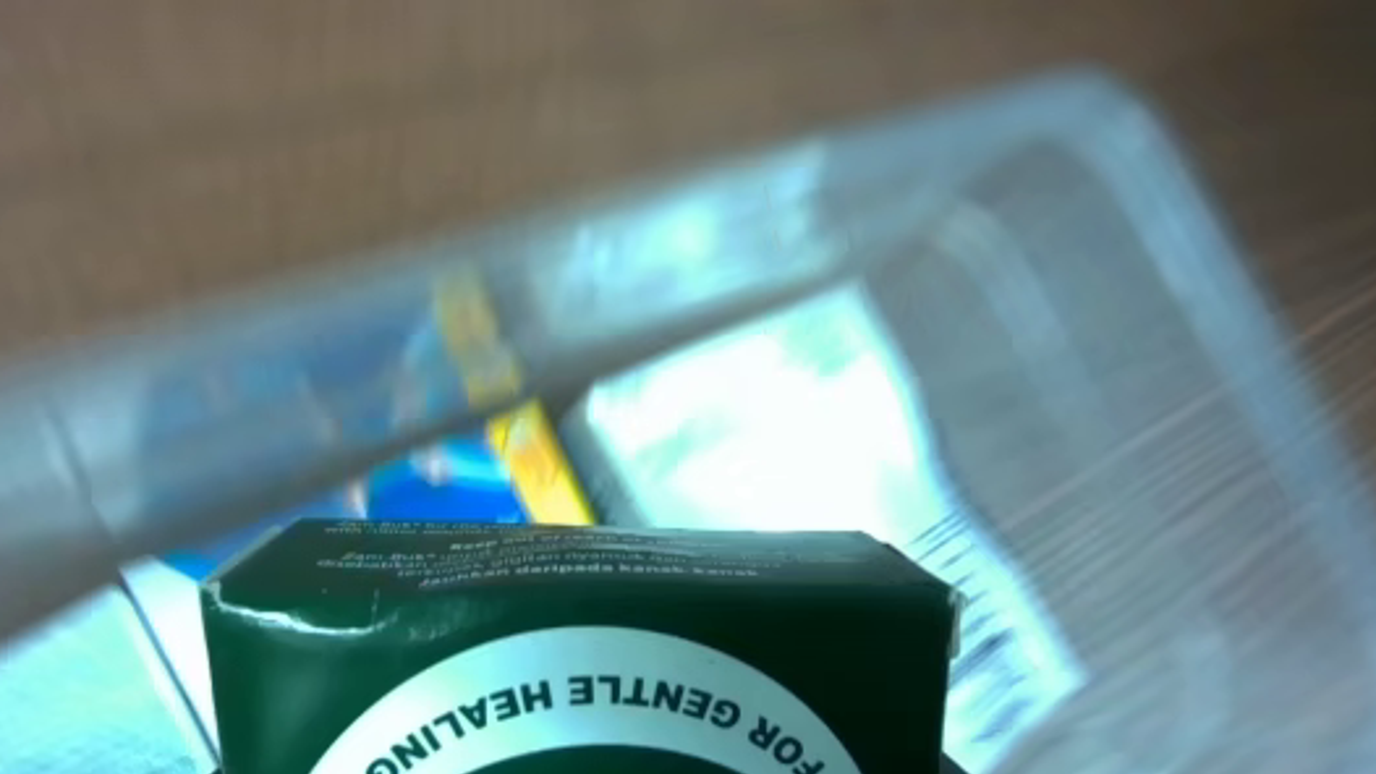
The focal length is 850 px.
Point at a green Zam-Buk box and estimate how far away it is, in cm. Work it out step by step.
Pixel: (584, 730)
Edges: (221, 732), (940, 732)
Span in pixels = 940 − 221 = 719 px
Actual span ≈ 6.1 cm
Distance from the camera = focal length × actual span / span in pixels = 850 × 6.1 / 719 = 7.2 cm
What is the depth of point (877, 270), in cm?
26.0
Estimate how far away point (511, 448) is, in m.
0.165
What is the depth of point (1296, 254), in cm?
34.0
